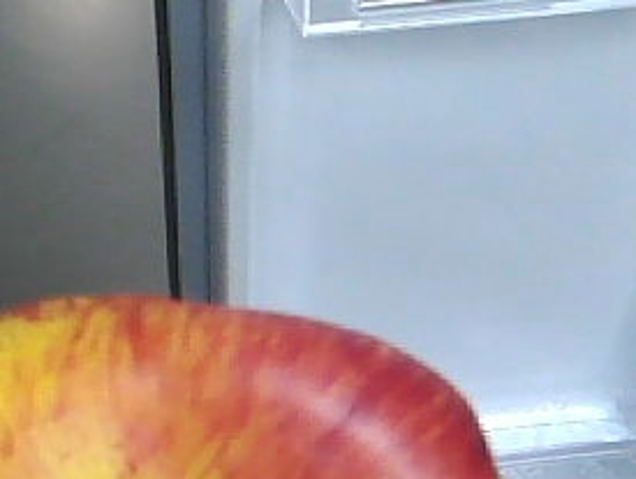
**Question:** The point at [528, 47] is how far from the camera, in meters?
**Answer:** 0.610

**Question:** Out of the point at [581, 220] and the point at [200, 348], which one is the farther away?
**Answer:** point at [581, 220]

**Question:** From where this photo was taken, how far away is the point at [567, 327], in meters?
**Answer:** 0.763

